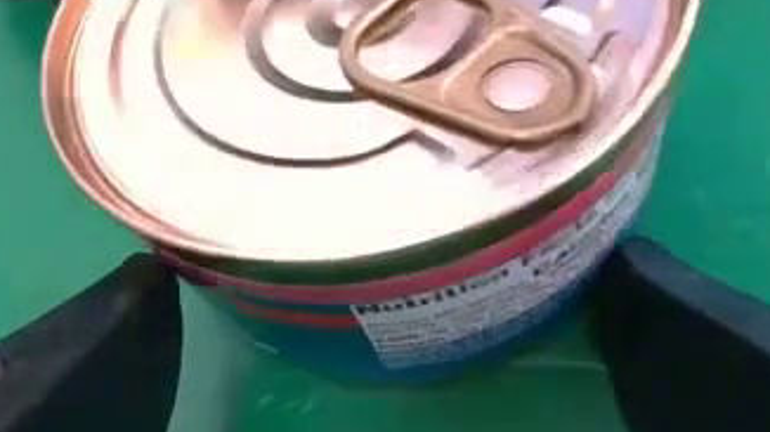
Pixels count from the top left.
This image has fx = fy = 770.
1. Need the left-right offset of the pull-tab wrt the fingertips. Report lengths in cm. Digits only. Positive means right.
+0.5
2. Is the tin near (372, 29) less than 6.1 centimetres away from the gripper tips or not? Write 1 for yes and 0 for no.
1
